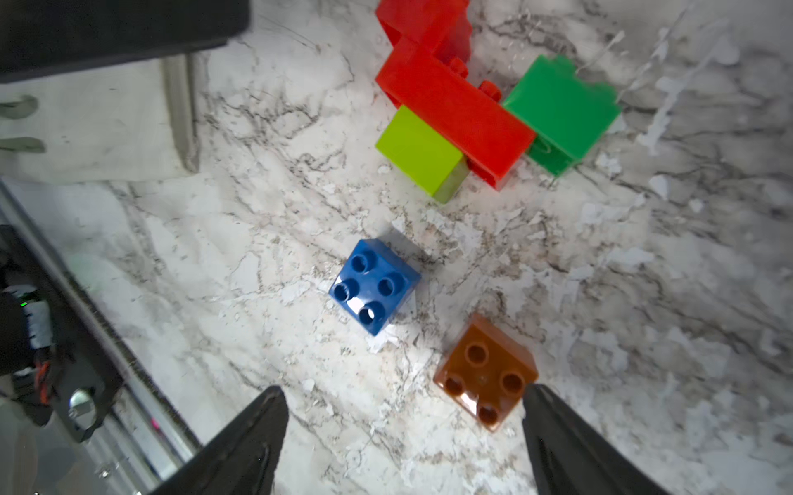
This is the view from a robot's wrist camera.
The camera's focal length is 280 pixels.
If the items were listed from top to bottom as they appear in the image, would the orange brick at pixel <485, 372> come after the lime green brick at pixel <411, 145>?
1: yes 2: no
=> 1
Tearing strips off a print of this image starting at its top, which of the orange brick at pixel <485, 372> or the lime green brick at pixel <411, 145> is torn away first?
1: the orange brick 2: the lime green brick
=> 2
